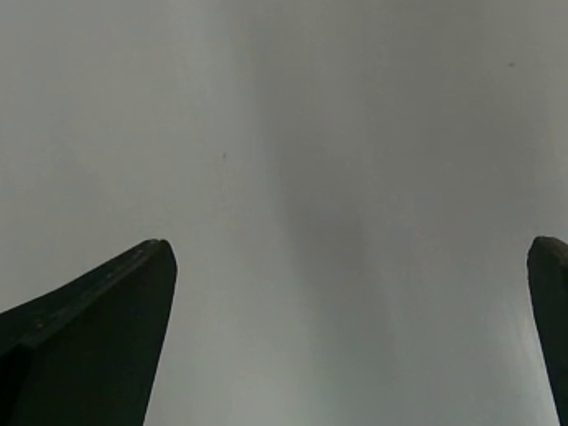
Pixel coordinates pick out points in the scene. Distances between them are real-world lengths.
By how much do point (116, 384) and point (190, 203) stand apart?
17.8 cm

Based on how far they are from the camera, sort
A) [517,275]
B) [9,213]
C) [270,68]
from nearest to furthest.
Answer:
[517,275], [270,68], [9,213]

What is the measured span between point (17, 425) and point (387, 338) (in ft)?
0.651

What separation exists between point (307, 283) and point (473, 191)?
3.17 inches

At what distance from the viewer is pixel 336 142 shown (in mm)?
272

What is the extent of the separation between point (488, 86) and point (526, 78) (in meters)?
0.015

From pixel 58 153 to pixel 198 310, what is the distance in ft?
0.333

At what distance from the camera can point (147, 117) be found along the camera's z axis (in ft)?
0.983

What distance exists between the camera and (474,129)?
0.831 feet

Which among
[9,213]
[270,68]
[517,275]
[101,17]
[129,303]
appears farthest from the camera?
[9,213]

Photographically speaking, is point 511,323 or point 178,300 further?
point 178,300

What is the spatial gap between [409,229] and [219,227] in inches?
3.32

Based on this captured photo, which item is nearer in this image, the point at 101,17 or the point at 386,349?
the point at 386,349

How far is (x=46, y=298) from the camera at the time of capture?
111mm

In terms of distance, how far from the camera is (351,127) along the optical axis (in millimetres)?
269

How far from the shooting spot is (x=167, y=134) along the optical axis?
297 mm

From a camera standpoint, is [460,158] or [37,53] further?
[37,53]

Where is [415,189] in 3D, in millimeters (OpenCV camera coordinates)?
(55, -10, 262)

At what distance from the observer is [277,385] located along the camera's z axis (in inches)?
11.24

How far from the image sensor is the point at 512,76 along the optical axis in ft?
0.811

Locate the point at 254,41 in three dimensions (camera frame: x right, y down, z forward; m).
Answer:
(-0.013, -0.075, 0.281)

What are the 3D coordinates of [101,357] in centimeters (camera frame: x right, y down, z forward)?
(-3.1, 2.4, 11.4)

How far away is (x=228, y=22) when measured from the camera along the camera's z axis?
285 mm
